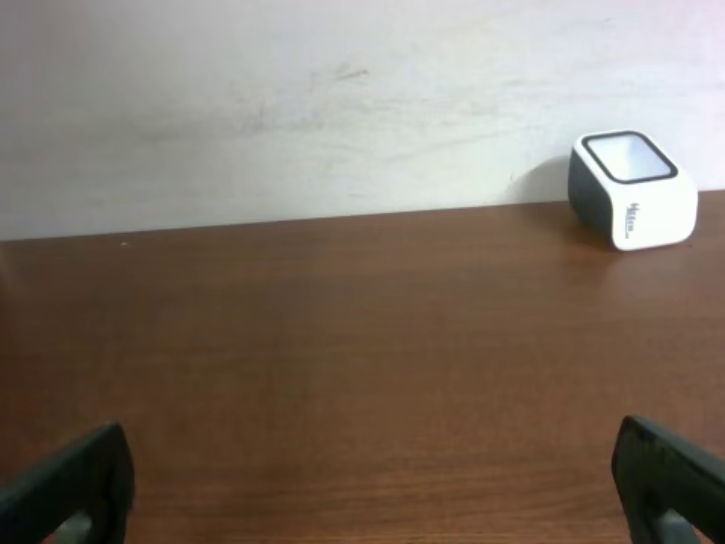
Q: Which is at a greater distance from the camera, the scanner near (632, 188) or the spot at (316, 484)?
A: the scanner near (632, 188)
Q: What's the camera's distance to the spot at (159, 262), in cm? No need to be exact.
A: approximately 58 centimetres
